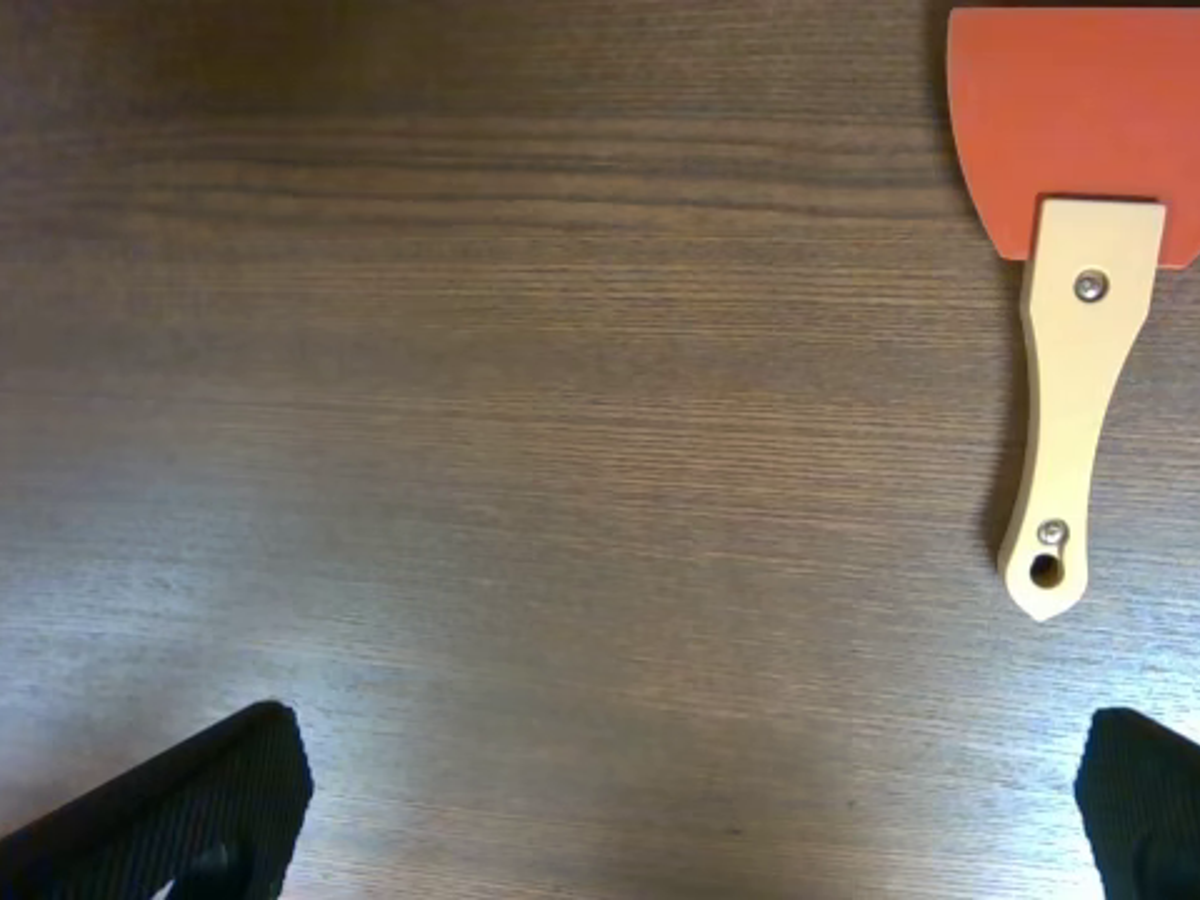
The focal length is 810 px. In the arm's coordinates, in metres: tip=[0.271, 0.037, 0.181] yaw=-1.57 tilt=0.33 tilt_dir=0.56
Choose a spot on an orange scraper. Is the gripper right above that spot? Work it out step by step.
Orange scraper: at (1123, 108)
Where the gripper would land: (788, 469)
Gap right in the picture ≈ 0.094 m
Gap up in the picture ≈ 0.113 m
Picture right, in the arm's axes = (cos(yaw), sin(yaw)) = (cos(-1.57), sin(-1.57)) = (0.001, -1.000)
Picture up, in the arm's axes = (-sin(yaw), cos(yaw)) = (1.000, 0.001)
Move = gap right * picture right + gap up * picture up = 0.094 * (0.001, -1.000) + 0.113 * (1.000, 0.001) = (0.113, -0.094) m
Target = tip + move = (0.271, 0.037) + (0.113, -0.094) = (0.384, -0.057) m
Length of the move = sqrt(0.113^2 + (-0.094)^2) = 0.147 m
Lined up (within 0.02 m)? 0.147 >= 0.02, so no
